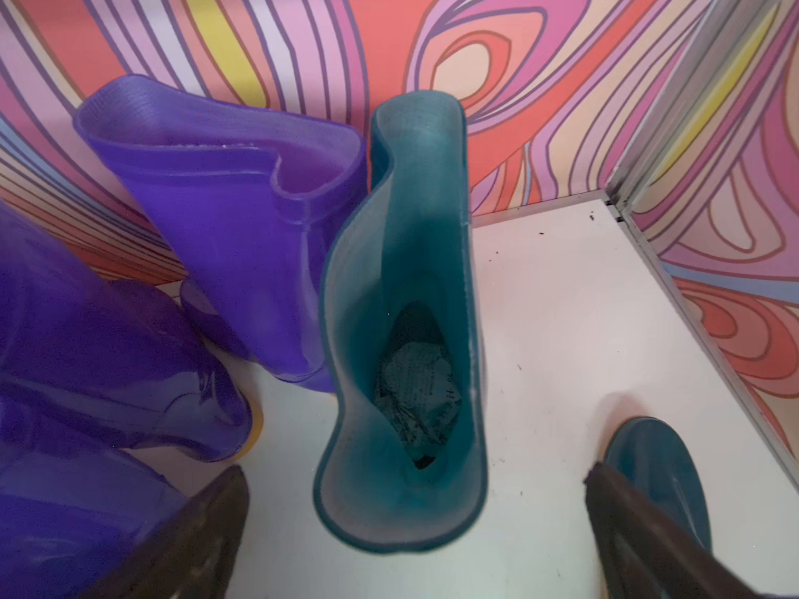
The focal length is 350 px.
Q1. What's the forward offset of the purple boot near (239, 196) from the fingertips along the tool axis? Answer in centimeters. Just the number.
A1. 11.2

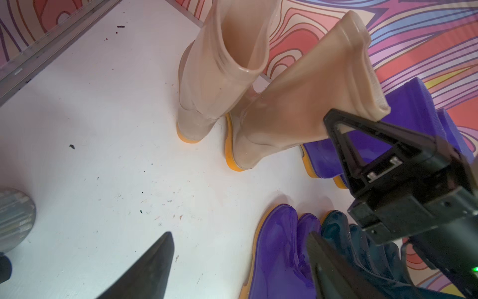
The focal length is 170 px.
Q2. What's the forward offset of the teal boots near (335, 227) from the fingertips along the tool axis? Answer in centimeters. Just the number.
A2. 23.7

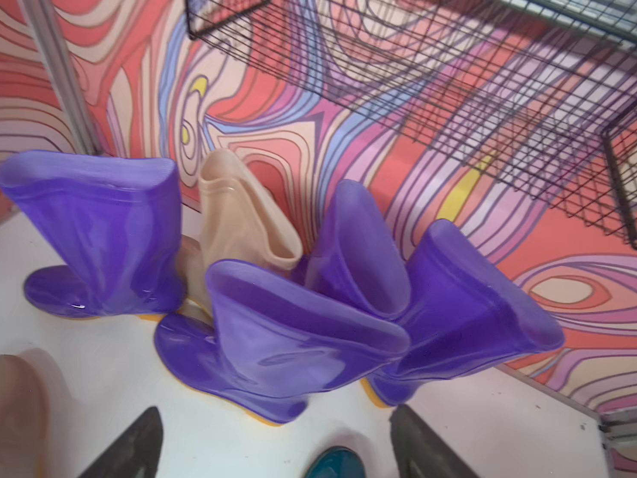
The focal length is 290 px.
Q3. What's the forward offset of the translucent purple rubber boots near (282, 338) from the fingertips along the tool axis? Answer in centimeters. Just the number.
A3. 12.4

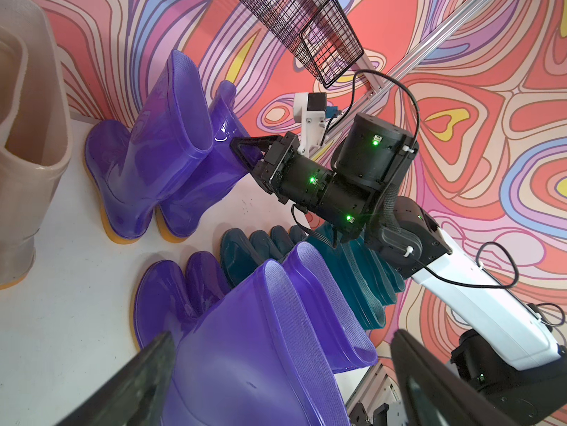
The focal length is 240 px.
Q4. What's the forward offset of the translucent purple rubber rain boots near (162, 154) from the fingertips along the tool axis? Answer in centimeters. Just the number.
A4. 21.3

